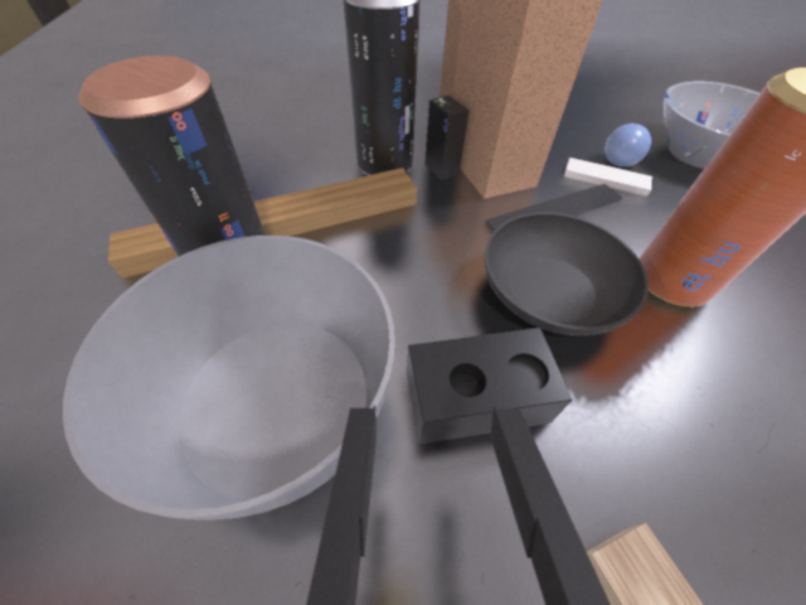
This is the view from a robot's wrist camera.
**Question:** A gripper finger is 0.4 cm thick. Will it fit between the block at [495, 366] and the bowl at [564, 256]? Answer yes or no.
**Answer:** yes

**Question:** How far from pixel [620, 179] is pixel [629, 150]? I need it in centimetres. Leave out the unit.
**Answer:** 2.7

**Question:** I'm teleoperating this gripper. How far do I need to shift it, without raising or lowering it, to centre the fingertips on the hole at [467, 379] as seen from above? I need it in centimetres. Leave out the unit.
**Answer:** 4.7

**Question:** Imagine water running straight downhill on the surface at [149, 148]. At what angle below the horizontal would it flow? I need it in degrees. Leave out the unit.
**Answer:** 90

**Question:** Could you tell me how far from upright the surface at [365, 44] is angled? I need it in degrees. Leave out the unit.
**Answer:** 0

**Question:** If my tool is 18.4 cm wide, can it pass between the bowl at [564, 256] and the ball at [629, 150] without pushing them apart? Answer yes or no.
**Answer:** no

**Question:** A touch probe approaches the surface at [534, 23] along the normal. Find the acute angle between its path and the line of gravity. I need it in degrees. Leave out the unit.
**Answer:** 90

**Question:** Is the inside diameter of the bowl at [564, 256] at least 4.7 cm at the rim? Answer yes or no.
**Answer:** yes

